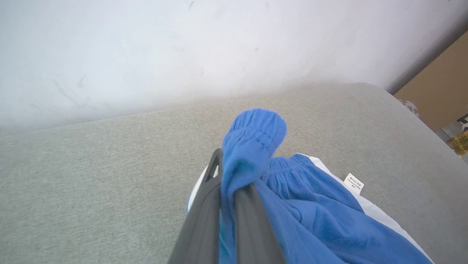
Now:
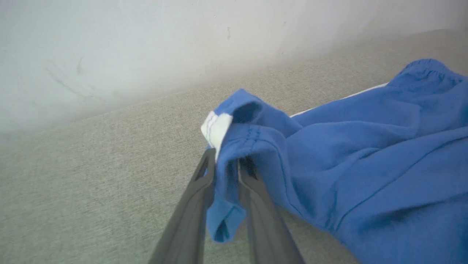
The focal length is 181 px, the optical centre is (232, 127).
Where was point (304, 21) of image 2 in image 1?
[258, 69]
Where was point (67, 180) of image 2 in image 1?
[75, 165]
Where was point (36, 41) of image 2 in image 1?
[52, 60]
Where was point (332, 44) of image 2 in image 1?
[280, 86]
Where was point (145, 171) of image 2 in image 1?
[133, 163]
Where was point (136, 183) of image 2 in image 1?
[127, 170]
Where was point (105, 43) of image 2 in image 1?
[107, 68]
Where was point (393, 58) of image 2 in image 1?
[314, 103]
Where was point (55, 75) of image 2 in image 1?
[58, 86]
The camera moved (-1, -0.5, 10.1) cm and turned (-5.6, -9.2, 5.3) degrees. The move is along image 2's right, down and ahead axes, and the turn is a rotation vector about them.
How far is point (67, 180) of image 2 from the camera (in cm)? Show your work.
Match in image 1: (75, 165)
Lens distortion: too large to triangulate
Depth by eye ≈ 15.2 cm
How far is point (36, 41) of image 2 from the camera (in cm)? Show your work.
Match in image 1: (52, 60)
Lens distortion: too large to triangulate
Depth by eye ≈ 20.5 cm
